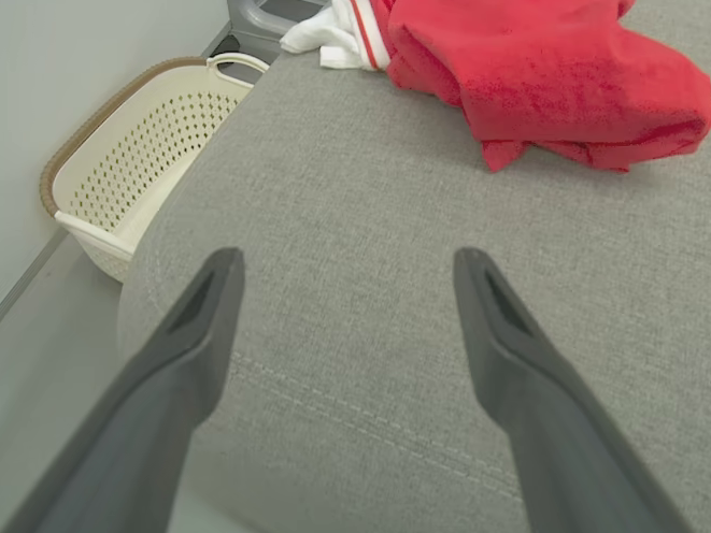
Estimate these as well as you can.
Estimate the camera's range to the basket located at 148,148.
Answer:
67.2 cm
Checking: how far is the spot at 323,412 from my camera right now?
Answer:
24.8 cm
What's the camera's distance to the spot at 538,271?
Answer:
25.8 cm
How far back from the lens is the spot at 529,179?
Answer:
28.5 cm
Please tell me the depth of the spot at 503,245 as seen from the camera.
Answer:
26.4 cm
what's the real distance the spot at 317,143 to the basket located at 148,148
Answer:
45.1 cm
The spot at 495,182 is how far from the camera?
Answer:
28.4 cm
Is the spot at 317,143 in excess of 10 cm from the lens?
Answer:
Yes
